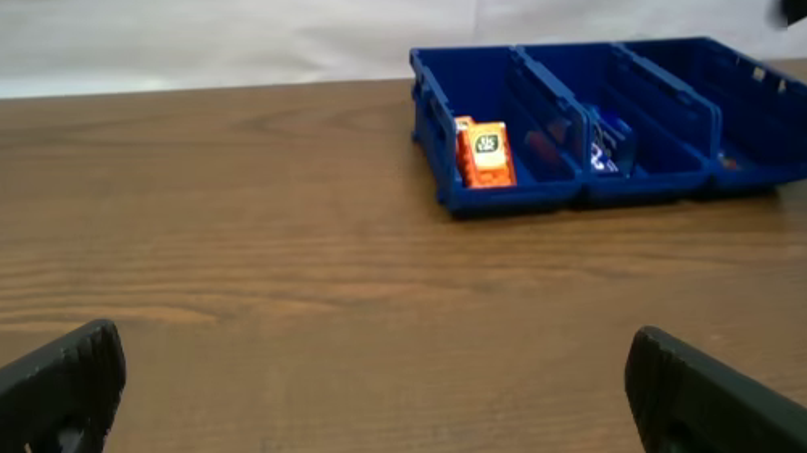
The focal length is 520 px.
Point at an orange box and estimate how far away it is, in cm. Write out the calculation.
Location: (484, 147)
Edge pixels: (457, 153), (509, 150)
Apparent size = √((509 − 457)² + (153 − 150)²) = 52 px
Actual size ≈ 4.0 cm
Distance from the camera = focal length × actual size / apparent size = 520 × 4.0 / 52 = 40.0 cm
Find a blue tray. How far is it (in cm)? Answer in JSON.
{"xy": [735, 128], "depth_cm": 46.7}
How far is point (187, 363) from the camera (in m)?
0.29
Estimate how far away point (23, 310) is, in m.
0.32
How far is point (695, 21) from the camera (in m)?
0.63
